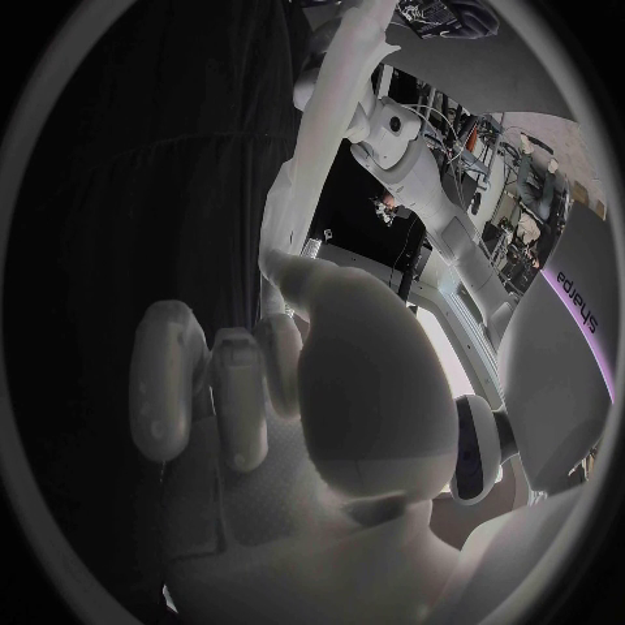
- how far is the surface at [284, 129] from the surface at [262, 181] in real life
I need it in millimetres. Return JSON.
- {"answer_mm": 411}
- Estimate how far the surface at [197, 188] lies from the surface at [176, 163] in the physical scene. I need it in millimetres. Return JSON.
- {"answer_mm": 123}
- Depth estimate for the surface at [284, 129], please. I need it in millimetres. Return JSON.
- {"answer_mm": 977}
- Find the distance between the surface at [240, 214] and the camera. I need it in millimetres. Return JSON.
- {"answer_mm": 815}
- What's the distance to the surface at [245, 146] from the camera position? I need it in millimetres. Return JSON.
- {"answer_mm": 661}
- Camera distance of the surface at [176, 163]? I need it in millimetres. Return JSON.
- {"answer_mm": 356}
